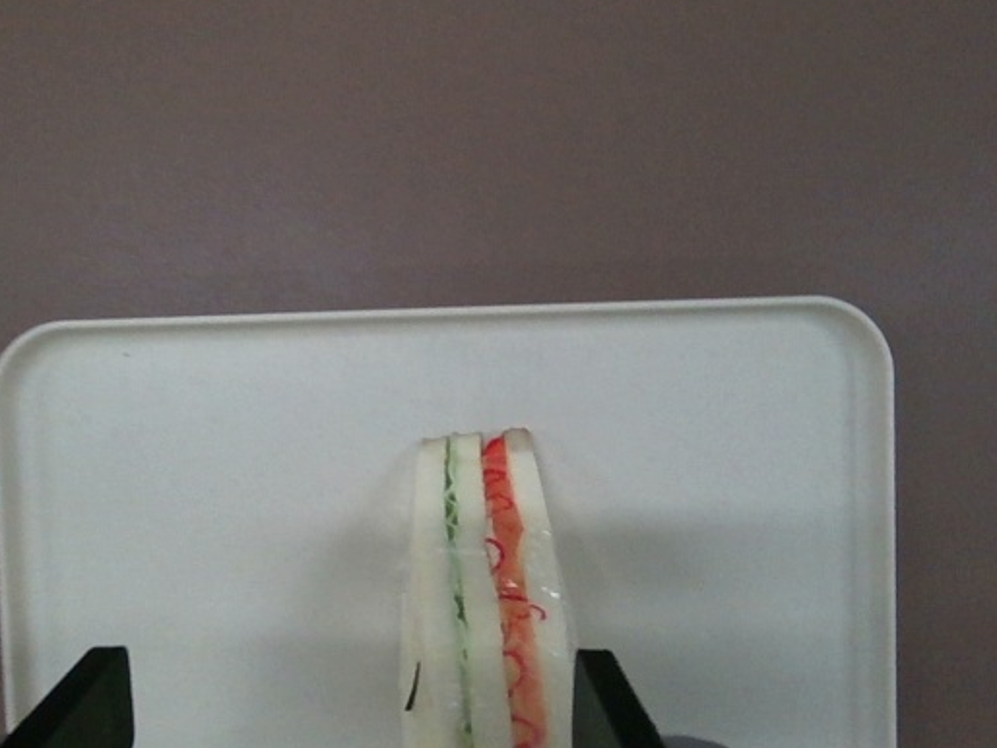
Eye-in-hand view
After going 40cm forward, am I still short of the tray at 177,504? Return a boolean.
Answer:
False
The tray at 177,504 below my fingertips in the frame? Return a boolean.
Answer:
False
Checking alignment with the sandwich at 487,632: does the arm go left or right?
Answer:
Right
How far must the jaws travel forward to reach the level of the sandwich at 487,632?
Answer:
9.3cm
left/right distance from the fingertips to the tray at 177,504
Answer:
Left 8.9cm
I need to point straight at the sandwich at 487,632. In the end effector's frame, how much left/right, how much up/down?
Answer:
Right 3.8cm, then down 3.8cm
